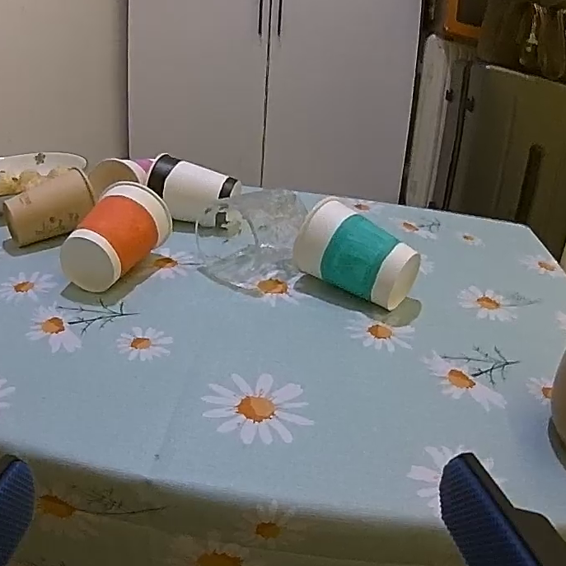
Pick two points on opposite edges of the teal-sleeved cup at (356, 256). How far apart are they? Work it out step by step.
Actual size ≈ 5.9 cm
Edge pixels: (341, 287), (373, 223)
Size in pixels = √((373 - 341)² + (287 - 223)²) = 72 px
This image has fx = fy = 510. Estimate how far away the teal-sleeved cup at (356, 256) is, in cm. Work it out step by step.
Distance from the camera = focal length · actual size / size in pixels = 510 · 5.9 / 72 = 41.8 cm
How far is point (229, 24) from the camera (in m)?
1.501
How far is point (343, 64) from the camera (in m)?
1.507
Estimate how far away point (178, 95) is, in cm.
166.9
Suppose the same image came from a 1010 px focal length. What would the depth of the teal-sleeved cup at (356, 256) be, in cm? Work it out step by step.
Distance from the camera = focal length · actual size / size in pixels = 1010 · 5.9 / 72 = 82.8 cm
